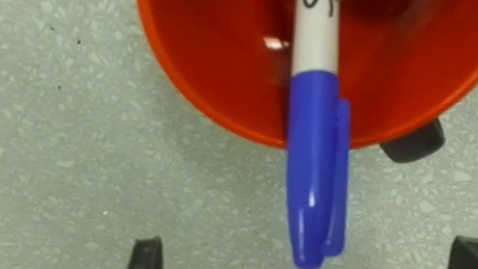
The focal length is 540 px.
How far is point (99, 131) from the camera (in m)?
0.262
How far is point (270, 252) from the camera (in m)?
0.293
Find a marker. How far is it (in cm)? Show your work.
Position in the image: (318, 120)
Edges: (290, 97), (339, 98)
Size in pixels = √((339 − 290)² + (98 − 97)²) = 49 px
Real size ≈ 1.3 cm
Distance from the camera = focal length × real size ÷ size in pixels = 540 × 1.3 ÷ 49 = 14.3 cm
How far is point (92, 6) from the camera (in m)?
0.223
